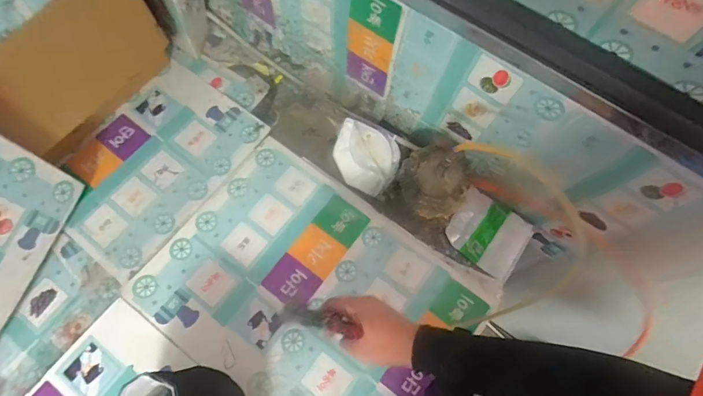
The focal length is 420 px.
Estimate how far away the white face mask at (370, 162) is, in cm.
78.9
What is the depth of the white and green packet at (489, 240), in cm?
79.0
